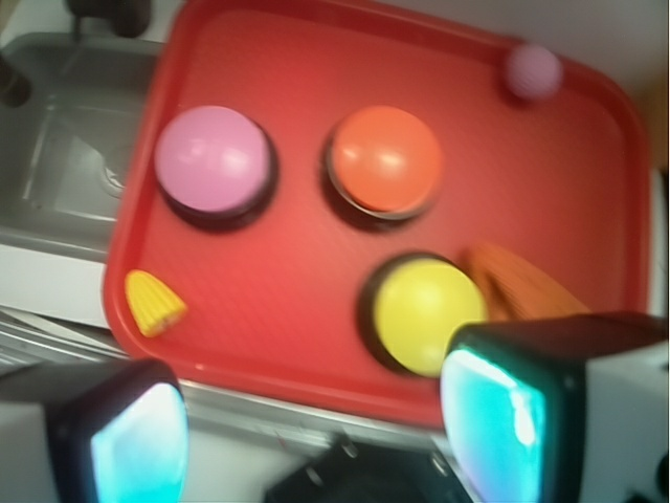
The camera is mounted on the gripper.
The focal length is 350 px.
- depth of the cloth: no cloth in view
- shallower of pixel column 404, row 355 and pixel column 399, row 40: pixel column 404, row 355
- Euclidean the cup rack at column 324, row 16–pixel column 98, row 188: no cup rack visible
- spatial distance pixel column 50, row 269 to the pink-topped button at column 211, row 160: 0.152 m
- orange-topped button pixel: column 385, row 160
